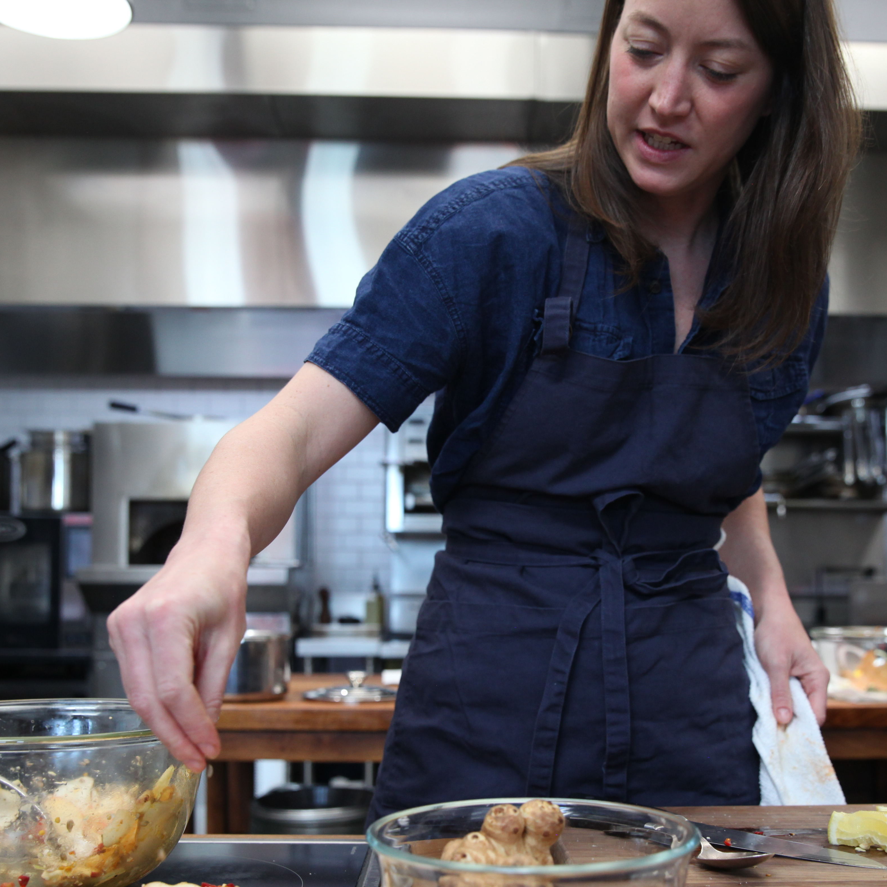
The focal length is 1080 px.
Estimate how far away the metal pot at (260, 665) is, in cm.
249.0
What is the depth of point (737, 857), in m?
0.844
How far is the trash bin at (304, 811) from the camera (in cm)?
245.5
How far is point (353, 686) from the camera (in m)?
2.520
